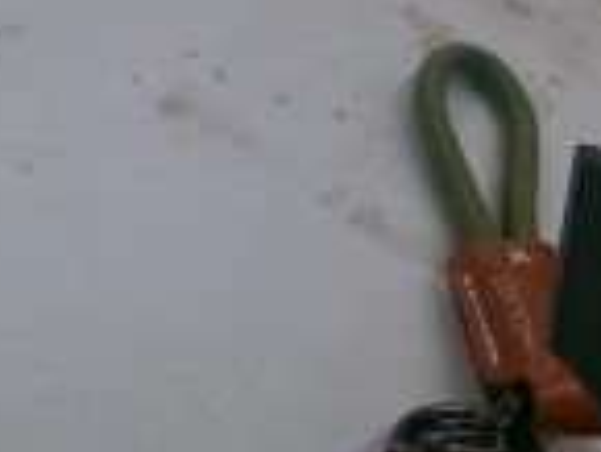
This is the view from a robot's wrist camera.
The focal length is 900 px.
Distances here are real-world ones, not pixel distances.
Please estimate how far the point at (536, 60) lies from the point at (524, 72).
It's about 0.007m.
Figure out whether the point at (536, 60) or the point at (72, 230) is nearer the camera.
The nearer one is the point at (72, 230).
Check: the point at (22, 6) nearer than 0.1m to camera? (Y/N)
N
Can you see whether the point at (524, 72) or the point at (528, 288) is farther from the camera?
the point at (524, 72)
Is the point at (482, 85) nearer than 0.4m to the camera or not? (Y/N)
Y
